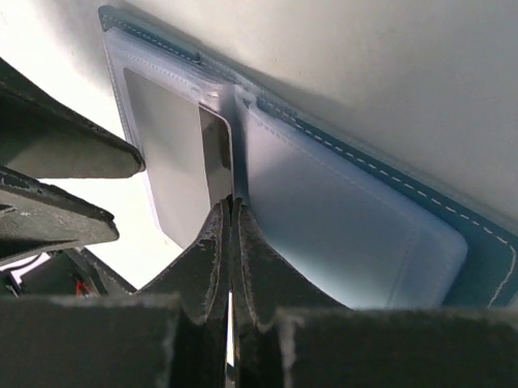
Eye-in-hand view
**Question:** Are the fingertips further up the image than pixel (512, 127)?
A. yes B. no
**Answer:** B

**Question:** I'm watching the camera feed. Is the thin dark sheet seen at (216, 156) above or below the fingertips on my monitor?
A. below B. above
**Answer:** B

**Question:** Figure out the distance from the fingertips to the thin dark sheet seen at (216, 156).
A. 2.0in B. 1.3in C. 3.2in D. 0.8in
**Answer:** D

